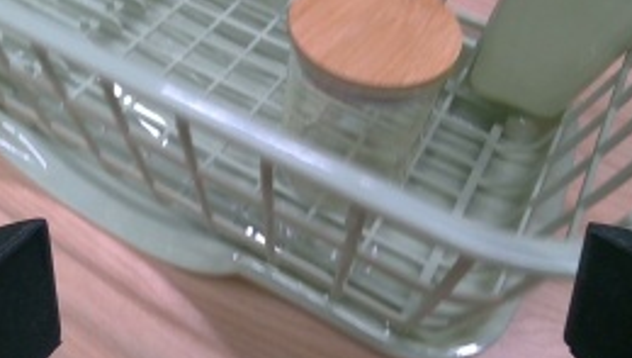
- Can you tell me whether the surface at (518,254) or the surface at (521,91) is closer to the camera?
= surface at (518,254)
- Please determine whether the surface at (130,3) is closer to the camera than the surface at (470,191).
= No.
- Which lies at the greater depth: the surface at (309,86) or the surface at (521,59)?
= surface at (521,59)
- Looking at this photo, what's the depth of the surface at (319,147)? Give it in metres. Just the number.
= 0.227
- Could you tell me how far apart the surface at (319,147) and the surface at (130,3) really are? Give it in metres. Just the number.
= 0.203
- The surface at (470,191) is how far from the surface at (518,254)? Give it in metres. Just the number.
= 0.165
